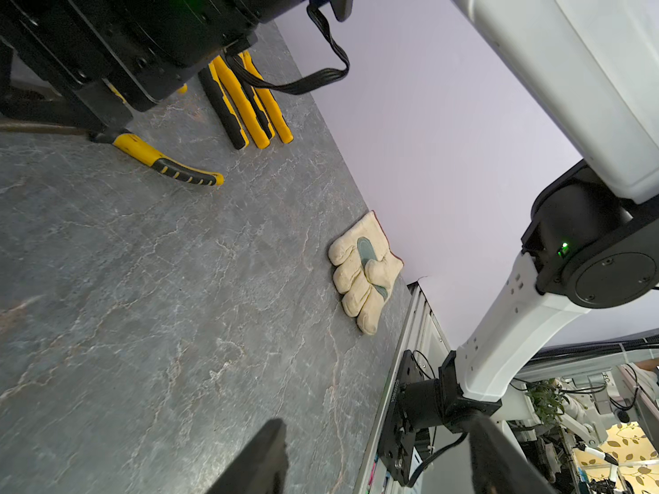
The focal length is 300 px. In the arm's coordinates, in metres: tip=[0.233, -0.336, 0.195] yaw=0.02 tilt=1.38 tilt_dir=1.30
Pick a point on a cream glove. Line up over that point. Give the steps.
Cream glove: pixel (370, 266)
Spot straight below the gripper: (109, 493)
Offset right in the picture ≈ 0.216 m
Offset up in the picture ≈ 0.314 m
Picture right, in the arm's axes = (cos(yaw), sin(yaw)) = (cos(0.02), sin(0.02)) = (1.000, 0.020)
Picture up, in the arm's axes = (-sin(yaw), cos(yaw)) = (-0.020, 1.000)
Move = offset right × picture right + offset up × picture up = 0.216 × (1.000, 0.020) + 0.314 × (-0.020, 1.000) = (0.210, 0.318) m
Target = tip + move = (0.233, -0.336) + (0.210, 0.318) = (0.443, -0.018) m
Length of the move = √(0.210² + 0.318²) = 0.381 m
Lined up already (within 0.02 m)? 0.381 ≥ 0.02, so no
